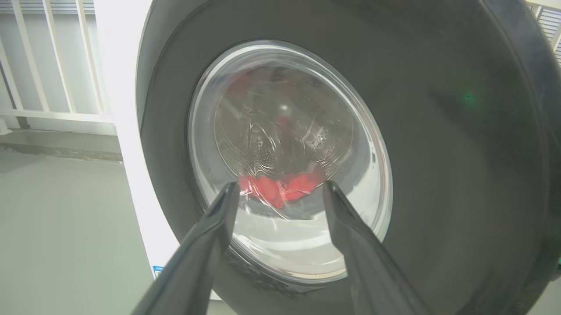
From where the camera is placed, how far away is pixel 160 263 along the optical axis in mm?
488

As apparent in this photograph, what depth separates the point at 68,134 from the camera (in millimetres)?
1169

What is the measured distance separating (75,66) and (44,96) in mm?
247

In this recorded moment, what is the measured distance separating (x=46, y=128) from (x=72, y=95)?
1.037 ft

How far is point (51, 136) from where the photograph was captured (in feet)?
3.715

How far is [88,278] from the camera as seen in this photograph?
582 millimetres

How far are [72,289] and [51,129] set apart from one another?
105.1 centimetres

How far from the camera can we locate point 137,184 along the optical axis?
410 millimetres

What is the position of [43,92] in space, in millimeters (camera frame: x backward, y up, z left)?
(-994, 298, 1176)

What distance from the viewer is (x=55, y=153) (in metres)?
1.100

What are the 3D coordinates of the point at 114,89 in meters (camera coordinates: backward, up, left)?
(-0.340, 0.102, 0.269)

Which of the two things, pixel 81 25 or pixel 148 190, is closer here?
pixel 148 190

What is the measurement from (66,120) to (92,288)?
1023mm

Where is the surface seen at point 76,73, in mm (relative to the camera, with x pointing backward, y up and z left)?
(-982, 381, 982)

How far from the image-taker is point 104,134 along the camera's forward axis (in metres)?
1.183

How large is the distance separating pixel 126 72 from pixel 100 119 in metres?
1.027

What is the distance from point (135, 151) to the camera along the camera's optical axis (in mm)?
381

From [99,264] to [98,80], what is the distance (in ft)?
2.802

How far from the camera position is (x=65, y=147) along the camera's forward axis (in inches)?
42.79
